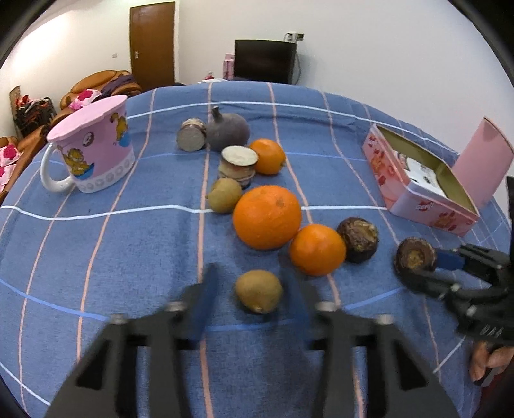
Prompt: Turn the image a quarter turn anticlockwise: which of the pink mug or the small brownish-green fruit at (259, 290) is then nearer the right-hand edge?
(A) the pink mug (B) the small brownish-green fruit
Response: B

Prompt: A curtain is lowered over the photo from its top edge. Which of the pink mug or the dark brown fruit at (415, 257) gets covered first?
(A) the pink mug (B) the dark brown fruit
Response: A

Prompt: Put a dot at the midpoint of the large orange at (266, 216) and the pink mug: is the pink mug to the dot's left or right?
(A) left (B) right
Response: A

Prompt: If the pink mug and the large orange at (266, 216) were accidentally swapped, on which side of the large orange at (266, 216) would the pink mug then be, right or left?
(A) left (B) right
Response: B

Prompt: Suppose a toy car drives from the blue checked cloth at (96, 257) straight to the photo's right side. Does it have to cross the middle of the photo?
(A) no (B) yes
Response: B

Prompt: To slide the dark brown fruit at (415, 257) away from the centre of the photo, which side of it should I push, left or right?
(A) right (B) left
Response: B

